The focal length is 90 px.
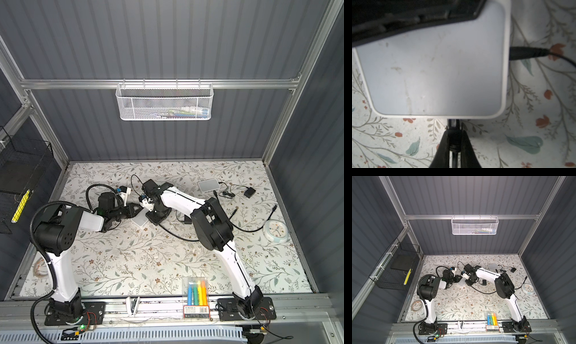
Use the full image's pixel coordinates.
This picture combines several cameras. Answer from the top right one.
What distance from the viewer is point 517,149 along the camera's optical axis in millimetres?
101

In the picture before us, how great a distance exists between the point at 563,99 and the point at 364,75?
0.528ft

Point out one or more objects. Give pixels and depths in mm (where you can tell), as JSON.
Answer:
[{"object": "black plug", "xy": [453, 125]}, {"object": "white switch", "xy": [435, 65], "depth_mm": 64}, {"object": "black cable", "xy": [530, 52]}]

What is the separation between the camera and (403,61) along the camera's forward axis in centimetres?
6.3

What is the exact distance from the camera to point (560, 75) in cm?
8.0

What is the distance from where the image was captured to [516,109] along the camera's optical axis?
0.293 ft

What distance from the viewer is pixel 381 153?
0.114 meters

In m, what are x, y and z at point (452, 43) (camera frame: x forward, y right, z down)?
(0.060, -0.008, -0.024)

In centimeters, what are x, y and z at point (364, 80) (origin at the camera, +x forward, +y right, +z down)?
(6.8, -8.0, -0.3)

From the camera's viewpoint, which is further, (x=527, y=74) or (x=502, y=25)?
(x=527, y=74)

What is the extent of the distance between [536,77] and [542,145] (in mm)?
64

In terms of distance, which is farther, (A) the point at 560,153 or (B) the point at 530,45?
(A) the point at 560,153

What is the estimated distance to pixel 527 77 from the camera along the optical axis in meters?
0.081

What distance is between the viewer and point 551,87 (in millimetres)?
83

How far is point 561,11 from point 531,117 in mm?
77

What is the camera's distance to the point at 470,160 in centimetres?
6.4

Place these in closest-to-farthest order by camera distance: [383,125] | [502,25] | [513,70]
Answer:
[502,25]
[513,70]
[383,125]
